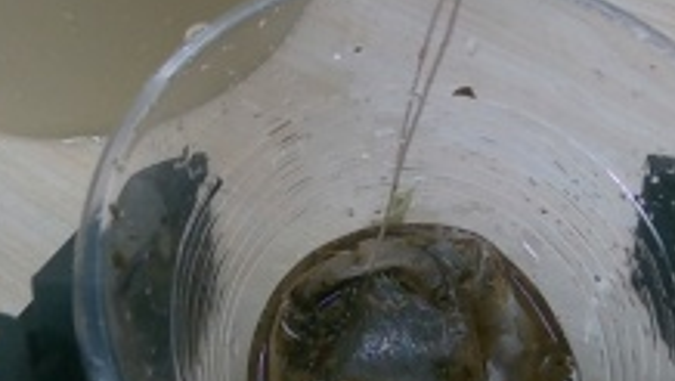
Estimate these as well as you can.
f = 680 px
- depth reading for the spot at (x=57, y=66): 0.161 m.
- nearer item, the spot at (x=26, y=131) vs the spot at (x=17, y=332): The spot at (x=17, y=332).
- depth at the spot at (x=32, y=159): 0.182 m.
- the spot at (x=1, y=363) observed depth: 0.063 m.
- depth to the spot at (x=10, y=44): 0.153 m.
